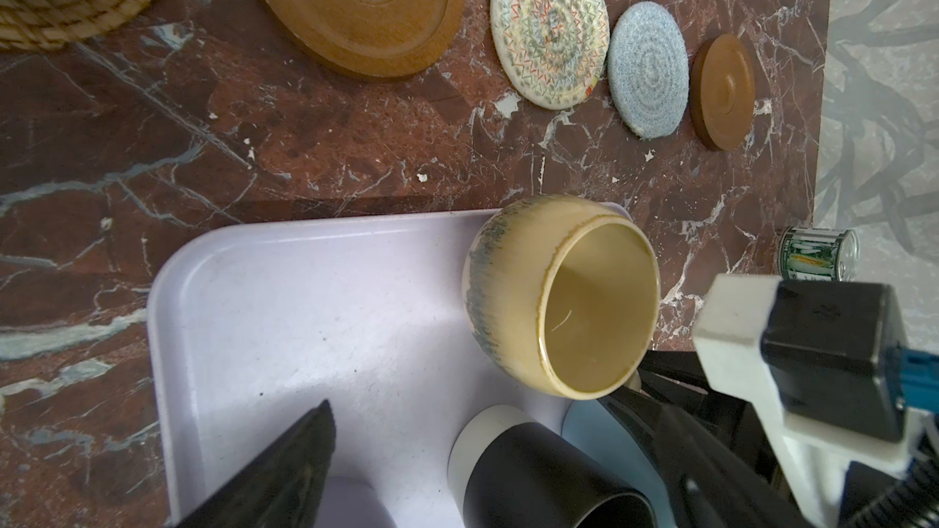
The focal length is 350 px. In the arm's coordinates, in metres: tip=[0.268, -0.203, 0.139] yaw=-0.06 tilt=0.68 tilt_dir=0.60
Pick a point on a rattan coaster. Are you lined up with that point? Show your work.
Rattan coaster: pixel (107, 1)
Going straight down, the gripper lands at: (377, 309)
Gap right in the image ≈ -0.100 m
Gap up in the image ≈ 0.131 m
Image right, in the arm's axes = (cos(yaw), sin(yaw)) = (cos(-0.06), sin(-0.06)) = (0.998, -0.060)
Image up, in the arm's axes = (-sin(yaw), cos(yaw)) = (0.060, 0.998)
Move = gap right × image right + gap up × image up = -0.100 × (0.998, -0.060) + 0.131 × (0.060, 0.998) = (-0.092, 0.137) m
Goal = tip + move = (0.268, -0.203) + (-0.092, 0.137) = (0.176, -0.066) m
Length of the move = √((-0.092)² + 0.137²) = 0.165 m
Lined up (within 0.02 m)? 0.165 ≥ 0.02, so no
